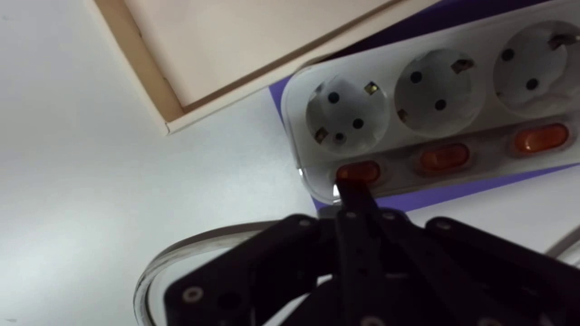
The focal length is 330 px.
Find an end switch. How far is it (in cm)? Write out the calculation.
Location: (357, 171)
Opposite edges: (341, 167), (380, 175)
Size in the image = sqrt((380 - 341)**2 + (175 - 167)**2) = 40 px
True size ~ 2.0 cm
Depth = focal length * true size / size in the image = 330 * 2.0 / 40 = 16.5 cm
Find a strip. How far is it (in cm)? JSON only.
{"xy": [398, 146], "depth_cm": 16.1}
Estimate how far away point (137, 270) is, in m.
0.254
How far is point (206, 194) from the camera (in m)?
0.227
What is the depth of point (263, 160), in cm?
21.5
